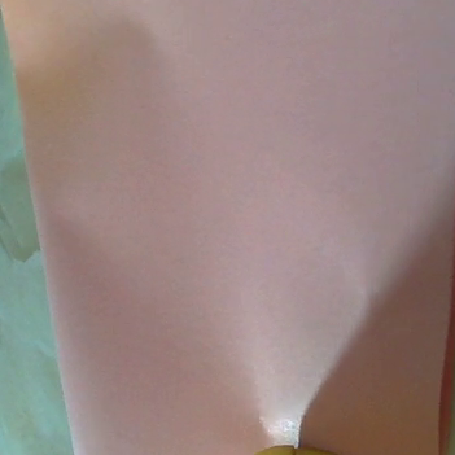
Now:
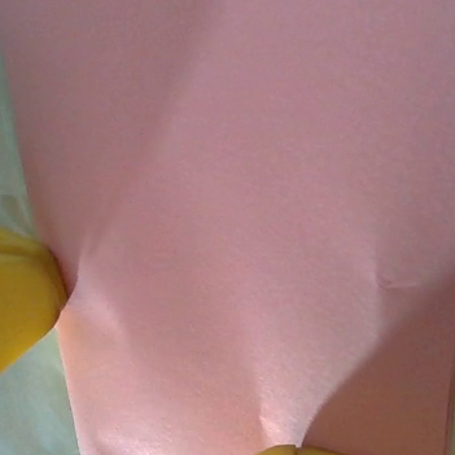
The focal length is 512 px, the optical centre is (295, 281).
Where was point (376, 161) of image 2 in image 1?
[240, 77]
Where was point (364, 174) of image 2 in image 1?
[234, 92]
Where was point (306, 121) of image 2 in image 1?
[185, 55]
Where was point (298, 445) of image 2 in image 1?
moved
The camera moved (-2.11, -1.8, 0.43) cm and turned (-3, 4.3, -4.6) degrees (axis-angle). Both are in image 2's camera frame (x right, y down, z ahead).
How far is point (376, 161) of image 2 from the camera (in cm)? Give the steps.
In image 1: (240, 77)
Lens distortion: small
Without the rotation = (240, 77) rotated by (3, -4.3, 4.6) degrees = (217, 38)
Parallax in x = 217 − 376 = -159 px
Pixels from centre = 217 − 295 = -78 px
Depth = (focal length × move right − pixels from centre × move ahead) ÷ parallax = (512 × (-2.11) − (-78) × 0.43) ÷ (-159) = (-1080.32 − (-33.54)) ÷ (-159) = -1046.78 ÷ (-159) = 6.6 cm
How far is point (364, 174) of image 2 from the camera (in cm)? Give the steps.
In image 1: (234, 92)
Lens distortion: small
Without the rotation = (234, 92) rotated by (3, -4.3, 4.6) degrees = (210, 53)
Parallax in x = 210 − 364 = -154 px
Pixels from centre = 210 − 295 = -85 px
Depth = (focal length × move right − pixels from centre × move ahead) ÷ parallax = (512 × (-2.11) − (-85) × 0.43) ÷ (-154) = (-1080.32 − (-36.55)) ÷ (-154) = -1043.77 ÷ (-154) = 6.8 cm
